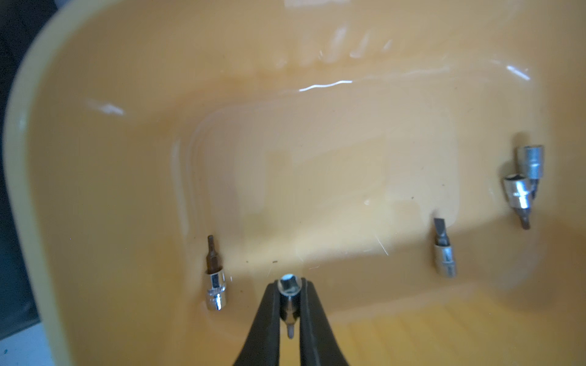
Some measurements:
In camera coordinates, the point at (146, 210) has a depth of 96 mm.
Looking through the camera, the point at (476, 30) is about 97 mm away.
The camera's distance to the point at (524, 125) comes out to 125 mm.
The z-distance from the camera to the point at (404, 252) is 130 mm.
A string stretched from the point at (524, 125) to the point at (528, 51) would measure 40 mm.
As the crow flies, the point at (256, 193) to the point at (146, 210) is 54 mm.
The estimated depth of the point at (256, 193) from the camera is 120 mm.
